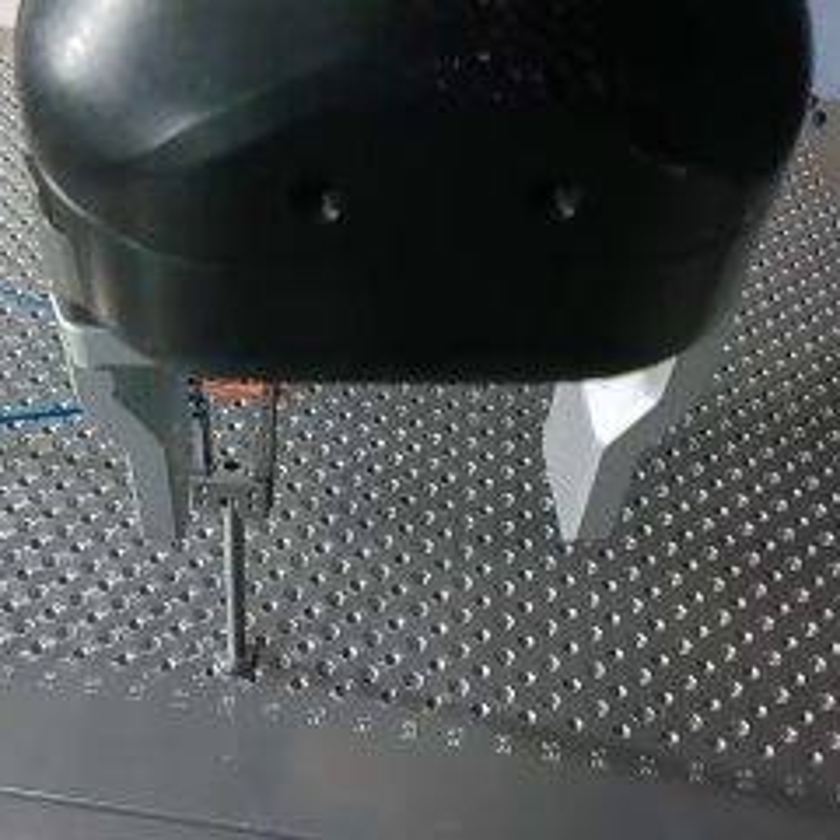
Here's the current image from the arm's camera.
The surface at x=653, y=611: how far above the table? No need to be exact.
Its height is 0 centimeters.
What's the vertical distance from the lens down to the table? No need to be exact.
The camera is at 40 centimeters.
